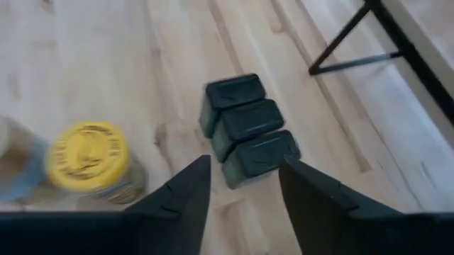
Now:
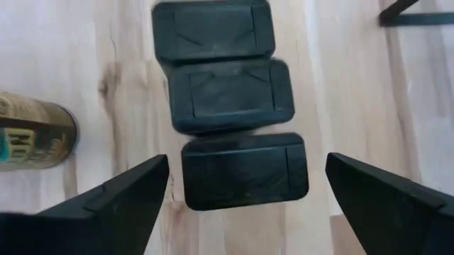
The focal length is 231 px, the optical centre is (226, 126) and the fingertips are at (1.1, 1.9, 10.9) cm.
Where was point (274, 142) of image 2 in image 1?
[278, 135]
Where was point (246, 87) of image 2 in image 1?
[259, 114]
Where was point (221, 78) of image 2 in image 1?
[246, 112]
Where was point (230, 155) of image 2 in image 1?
[259, 146]
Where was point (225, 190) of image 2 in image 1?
[262, 163]
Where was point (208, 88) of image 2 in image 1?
[242, 117]
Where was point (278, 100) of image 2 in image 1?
[275, 117]
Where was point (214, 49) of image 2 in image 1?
[239, 99]
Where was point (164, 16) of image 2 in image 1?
[213, 89]
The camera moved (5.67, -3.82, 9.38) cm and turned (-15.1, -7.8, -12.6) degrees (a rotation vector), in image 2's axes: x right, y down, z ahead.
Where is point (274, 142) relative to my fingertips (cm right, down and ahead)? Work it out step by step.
In image 1: (278, 135)
Lens distortion: small
With the camera's turn undone = (278, 135) rotated by (15.1, 7.8, 12.6) degrees = (317, 88)
Disparity in y = 88 - 142 = -54 px
Pixels from centre = 88 - 126 = -38 px
Depth = (focal length * move down - pixels from centre * move ahead) / disparity = (231 * (-3.82) - (-38) * 9.38) / (-54) = (-882.42 - (-356.44)) / (-54) = -525.98 / (-54) = 9.7 cm
Right of the camera = (x - centre x) * depth / focal length = (274 - 226) * 9.7 / 231 = 2.0 cm
Down from the camera = (y - centre y) * depth / focal length = (142 - 126) * 9.7 / 231 = 0.7 cm
From the fingertips = (right, down, depth) - fingertips = (2.0, 0.7, 9.7) - (1.1, 1.9, 10.9) = (0.9, -1.2, -1.2) cm
Is that point where the fingertips would close? maybe
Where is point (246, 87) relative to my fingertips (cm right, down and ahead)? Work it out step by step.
In image 1: (259, 114)
Lens distortion: small
With the camera's turn undone = (259, 114) rotated by (15.1, 7.8, 12.6) degrees = (303, 62)
Disparity in x = 303 - 246 = 57 px
Pixels from centre = 303 - 226 = 77 px
Depth = (focal length * move right - pixels from centre * move ahead) / disparity = (231 * 5.67 - 77 * 9.38) / 57 = (1309.77 - 722.26) / 57 = 587.51 / 57 = 10.3 cm
Right of the camera = (x - centre x) * depth / focal length = (246 - 226) * 10.3 / 231 = 0.9 cm
Down from the camera = (y - centre y) * depth / focal length = (87 - 126) * 10.3 / 231 = -1.7 cm
From the fingertips = (right, down, depth) - fingertips = (0.9, -1.7, 10.3) - (1.1, 1.9, 10.9) = (-0.2, -3.6, -0.6) cm
Is that point where the fingertips would close? no
